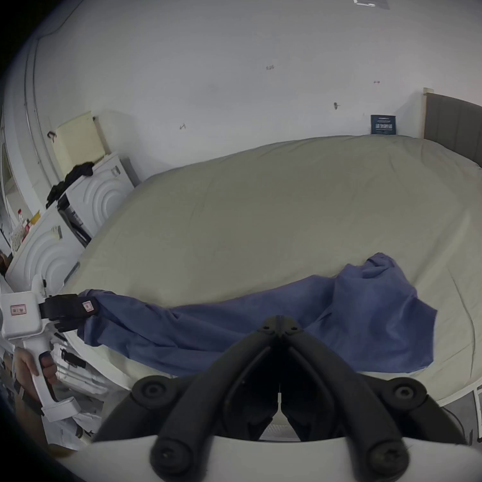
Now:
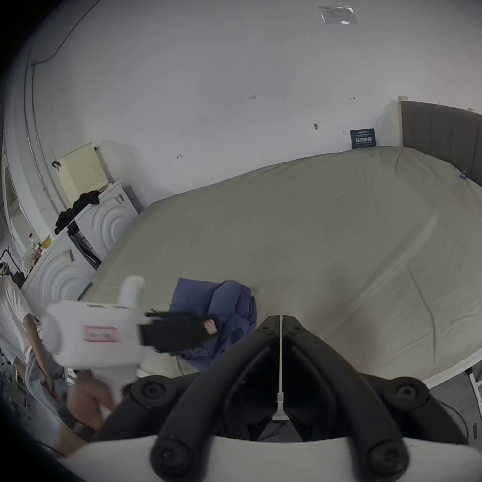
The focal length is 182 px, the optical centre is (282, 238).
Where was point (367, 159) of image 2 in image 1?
[390, 146]
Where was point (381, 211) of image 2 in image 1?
[415, 201]
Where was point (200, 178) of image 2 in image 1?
[204, 151]
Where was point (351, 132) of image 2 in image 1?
[372, 117]
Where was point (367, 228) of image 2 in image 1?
[403, 218]
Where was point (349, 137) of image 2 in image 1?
[369, 121]
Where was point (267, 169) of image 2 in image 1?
[280, 146]
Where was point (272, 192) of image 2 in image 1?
[289, 169]
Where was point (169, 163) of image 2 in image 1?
[172, 134]
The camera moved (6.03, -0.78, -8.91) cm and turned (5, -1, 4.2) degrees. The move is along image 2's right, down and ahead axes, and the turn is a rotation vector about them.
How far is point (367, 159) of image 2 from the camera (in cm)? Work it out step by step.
Same point in image 1: (390, 146)
Lens distortion: too large to triangulate
Depth ≈ 81.8 cm
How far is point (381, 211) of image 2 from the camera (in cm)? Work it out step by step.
Same point in image 1: (415, 201)
Lens distortion: too large to triangulate
Depth ≈ 48.5 cm
